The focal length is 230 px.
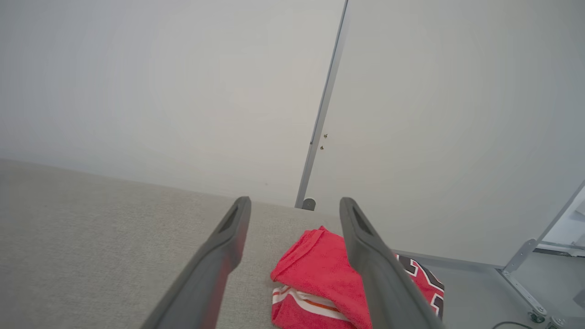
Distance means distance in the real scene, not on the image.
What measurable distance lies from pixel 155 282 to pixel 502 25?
0.91m

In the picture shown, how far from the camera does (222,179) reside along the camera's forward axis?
0.65 metres

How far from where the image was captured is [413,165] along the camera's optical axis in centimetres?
71.2

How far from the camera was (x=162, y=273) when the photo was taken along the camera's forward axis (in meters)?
0.27

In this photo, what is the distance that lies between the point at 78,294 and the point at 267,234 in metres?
0.24

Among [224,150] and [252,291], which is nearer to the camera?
[252,291]

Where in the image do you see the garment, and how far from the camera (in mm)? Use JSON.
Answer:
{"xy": [316, 274], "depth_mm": 267}

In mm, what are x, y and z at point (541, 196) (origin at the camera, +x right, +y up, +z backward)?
(906, -118, -780)

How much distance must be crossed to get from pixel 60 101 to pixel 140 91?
0.707 ft

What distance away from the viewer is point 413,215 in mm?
789

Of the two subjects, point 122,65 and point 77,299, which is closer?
point 77,299

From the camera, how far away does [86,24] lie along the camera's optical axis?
0.47 m

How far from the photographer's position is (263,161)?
0.64m

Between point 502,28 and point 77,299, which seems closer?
point 77,299

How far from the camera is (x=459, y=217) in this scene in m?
0.80

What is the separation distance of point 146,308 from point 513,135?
990mm

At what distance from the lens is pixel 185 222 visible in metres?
0.36

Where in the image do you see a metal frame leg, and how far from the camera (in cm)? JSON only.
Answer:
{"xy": [518, 259], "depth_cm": 89.7}

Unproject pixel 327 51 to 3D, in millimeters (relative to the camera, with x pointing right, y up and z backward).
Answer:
(82, 264, -529)
